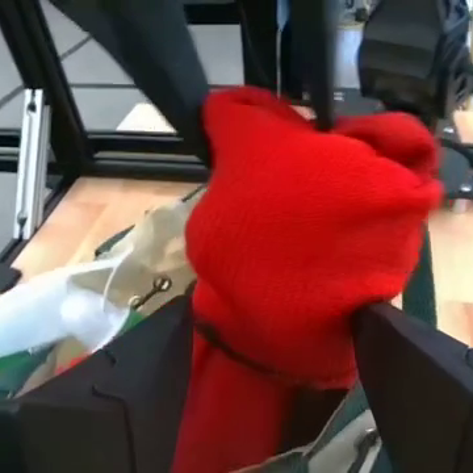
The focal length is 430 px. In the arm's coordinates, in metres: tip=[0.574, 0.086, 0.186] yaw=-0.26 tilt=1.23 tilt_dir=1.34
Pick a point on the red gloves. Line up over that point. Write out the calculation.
Red gloves: pixel (298, 225)
Going straight down, the gripper lands at: (276, 311)
Error right in the picture ~ 0.006 m
Error up in the picture ~ 0.004 m
Picture right, in the arm's axes = (cos(yaw), sin(yaw)) = (cos(-0.26), sin(-0.26)) = (0.966, -0.257)
Picture up, in the arm's axes = (-sin(yaw), cos(yaw)) = (0.257, 0.966)
Move = error right * picture right + error up * picture up = 0.006 * (0.966, -0.257) + 0.004 * (0.257, 0.966) = (0.007, 0.002) m
Target = tip + move = (0.574, 0.086) + (0.007, 0.002) = (0.581, 0.088) m
Length of the move = sqrt(0.007**2 + 0.002**2) = 0.007 m
Lined up to begin with (within 0.02 m)? 0.007 < 0.02, so yes
